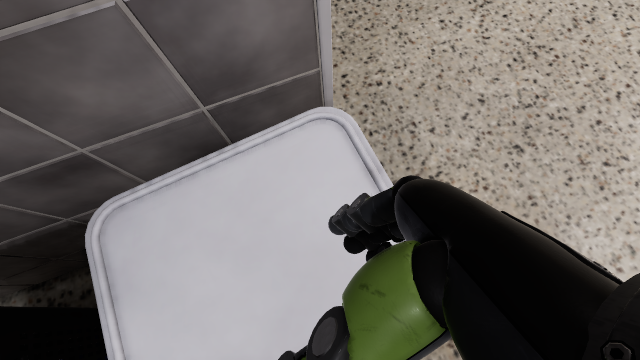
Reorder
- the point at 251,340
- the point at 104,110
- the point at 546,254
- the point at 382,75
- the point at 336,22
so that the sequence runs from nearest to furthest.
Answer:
the point at 546,254
the point at 251,340
the point at 104,110
the point at 382,75
the point at 336,22

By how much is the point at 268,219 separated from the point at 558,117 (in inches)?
45.74

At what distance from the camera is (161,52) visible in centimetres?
37.6

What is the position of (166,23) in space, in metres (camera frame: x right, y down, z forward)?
(-0.175, -0.179, 0.342)

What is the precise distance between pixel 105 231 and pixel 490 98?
3.979 ft

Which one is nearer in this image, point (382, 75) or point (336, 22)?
point (382, 75)

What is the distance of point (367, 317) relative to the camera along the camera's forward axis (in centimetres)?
8.6

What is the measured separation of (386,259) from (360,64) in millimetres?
1204

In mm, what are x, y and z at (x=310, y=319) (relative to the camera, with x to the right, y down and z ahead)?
(-12, 171, 368)

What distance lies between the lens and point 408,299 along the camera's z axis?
81 millimetres

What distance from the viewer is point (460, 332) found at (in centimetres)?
6.7

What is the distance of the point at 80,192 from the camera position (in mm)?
589

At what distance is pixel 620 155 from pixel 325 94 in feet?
3.586

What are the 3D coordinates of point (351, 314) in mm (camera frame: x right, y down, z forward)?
(10, 41, 90)

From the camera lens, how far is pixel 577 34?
1172 millimetres

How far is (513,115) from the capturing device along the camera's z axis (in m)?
1.078

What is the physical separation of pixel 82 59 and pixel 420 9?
1281 millimetres

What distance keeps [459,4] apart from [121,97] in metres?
1.349

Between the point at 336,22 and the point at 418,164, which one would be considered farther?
the point at 336,22

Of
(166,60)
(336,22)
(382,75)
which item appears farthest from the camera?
(336,22)

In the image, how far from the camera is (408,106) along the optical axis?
1.113 metres

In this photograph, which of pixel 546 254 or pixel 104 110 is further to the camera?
pixel 104 110

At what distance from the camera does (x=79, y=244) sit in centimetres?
81.3
